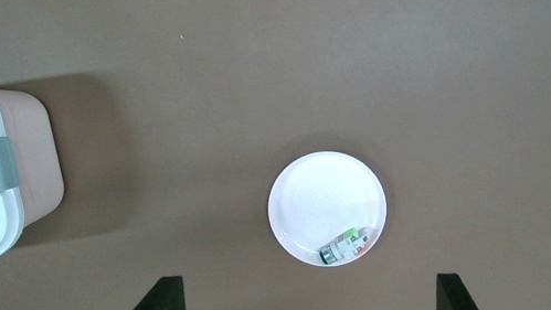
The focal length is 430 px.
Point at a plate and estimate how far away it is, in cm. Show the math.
Position in the image: (328, 194)
Opposite edges: (268, 209), (385, 209)
Apparent size = 385 − 268 = 117 px
True size ≈ 18.3 cm
Depth = focal length × true size ÷ apparent size = 430 × 18.3 ÷ 117 = 67.3 cm
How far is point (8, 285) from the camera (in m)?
0.691
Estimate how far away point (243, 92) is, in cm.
66.5
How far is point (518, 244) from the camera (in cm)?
69.1
